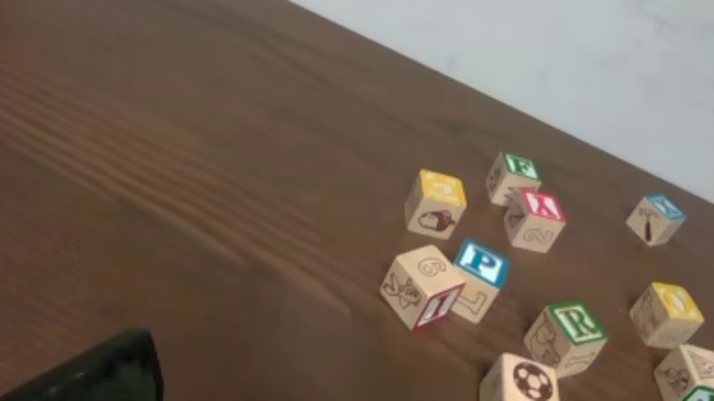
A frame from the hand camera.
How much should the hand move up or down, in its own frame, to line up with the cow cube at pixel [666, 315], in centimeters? down by 19.3
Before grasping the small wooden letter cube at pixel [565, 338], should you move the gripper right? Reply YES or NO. YES
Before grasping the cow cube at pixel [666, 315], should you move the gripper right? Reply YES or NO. YES
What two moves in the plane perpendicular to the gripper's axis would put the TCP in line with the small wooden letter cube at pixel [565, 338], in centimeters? right by 6.6, down by 16.4
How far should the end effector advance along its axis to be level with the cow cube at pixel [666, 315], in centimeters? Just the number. 23.2
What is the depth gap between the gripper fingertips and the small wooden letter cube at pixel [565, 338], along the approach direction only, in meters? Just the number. 0.181
